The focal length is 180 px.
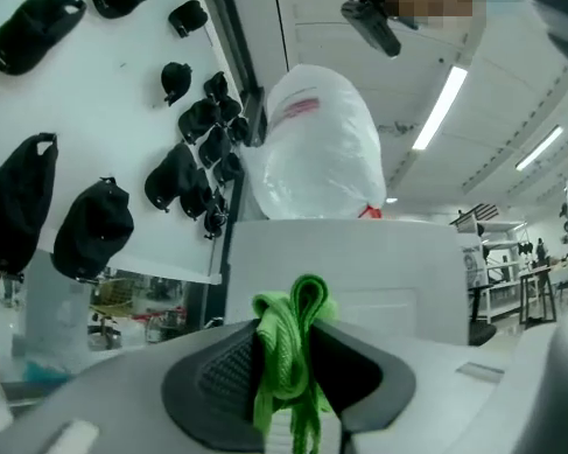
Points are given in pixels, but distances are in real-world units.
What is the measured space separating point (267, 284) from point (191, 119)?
0.768 m

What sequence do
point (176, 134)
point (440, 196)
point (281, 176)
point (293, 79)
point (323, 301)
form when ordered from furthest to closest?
point (440, 196)
point (176, 134)
point (293, 79)
point (281, 176)
point (323, 301)

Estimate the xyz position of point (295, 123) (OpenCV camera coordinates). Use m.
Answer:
(0.020, -0.178, 0.277)

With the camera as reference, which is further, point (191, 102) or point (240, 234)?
point (191, 102)

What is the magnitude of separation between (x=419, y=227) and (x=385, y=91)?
7.828 ft

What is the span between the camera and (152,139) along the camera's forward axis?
47.4 centimetres

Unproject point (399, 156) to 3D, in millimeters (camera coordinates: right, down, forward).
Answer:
(1948, -1201, 2571)

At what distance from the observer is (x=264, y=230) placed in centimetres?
18.9

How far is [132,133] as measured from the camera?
1.290 feet

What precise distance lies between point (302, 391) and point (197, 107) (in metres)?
0.906

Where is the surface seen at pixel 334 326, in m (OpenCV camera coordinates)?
(0.026, 0.051, 0.082)

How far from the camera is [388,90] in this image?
158.8cm

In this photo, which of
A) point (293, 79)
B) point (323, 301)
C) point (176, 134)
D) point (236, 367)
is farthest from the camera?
point (176, 134)

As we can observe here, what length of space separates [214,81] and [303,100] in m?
0.793

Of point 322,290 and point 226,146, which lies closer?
point 322,290

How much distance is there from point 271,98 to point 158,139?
1.338ft

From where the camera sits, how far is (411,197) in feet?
11.783

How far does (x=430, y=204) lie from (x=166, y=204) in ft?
17.042

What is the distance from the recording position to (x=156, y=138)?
495 millimetres

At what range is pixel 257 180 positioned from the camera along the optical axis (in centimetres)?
25.1

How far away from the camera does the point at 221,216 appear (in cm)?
86.2

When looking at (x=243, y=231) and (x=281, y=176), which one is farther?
(x=281, y=176)

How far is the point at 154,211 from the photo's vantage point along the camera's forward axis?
1.689ft
